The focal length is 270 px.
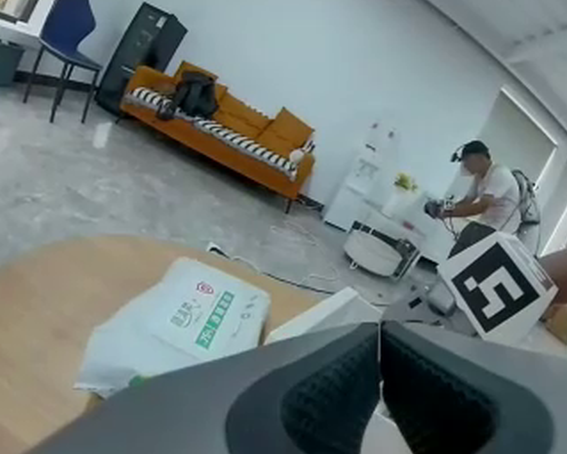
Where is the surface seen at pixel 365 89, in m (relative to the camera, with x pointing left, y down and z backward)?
(-0.816, -1.498, -2.591)

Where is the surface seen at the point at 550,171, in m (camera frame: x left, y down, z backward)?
(-3.996, -0.789, -2.685)

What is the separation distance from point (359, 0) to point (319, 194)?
2.258m

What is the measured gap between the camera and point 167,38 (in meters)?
2.386

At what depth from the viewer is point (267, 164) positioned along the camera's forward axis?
2.207 metres

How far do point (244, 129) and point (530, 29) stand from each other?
10.728 feet

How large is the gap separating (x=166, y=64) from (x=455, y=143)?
136.29 inches

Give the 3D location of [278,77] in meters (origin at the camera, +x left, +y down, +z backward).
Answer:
(0.130, -1.553, -2.645)

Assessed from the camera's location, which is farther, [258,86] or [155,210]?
[258,86]

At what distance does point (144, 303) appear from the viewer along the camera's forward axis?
0.229 meters

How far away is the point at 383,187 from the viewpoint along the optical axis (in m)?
2.909

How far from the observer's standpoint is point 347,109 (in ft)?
8.780

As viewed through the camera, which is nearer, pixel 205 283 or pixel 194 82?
pixel 205 283

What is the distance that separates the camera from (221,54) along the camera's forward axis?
261.8 centimetres

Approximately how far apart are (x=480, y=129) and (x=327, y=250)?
2561 millimetres

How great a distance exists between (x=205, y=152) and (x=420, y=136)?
7.494ft

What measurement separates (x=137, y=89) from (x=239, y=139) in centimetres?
99.9

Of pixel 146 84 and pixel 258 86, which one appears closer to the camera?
pixel 146 84

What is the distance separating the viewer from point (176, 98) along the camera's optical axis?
2.175m

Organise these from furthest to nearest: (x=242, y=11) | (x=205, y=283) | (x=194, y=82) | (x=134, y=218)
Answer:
(x=242, y=11) → (x=194, y=82) → (x=134, y=218) → (x=205, y=283)

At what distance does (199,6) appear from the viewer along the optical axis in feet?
8.077

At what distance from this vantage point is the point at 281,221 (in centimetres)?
218.8

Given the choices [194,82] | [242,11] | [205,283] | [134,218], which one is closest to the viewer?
[205,283]
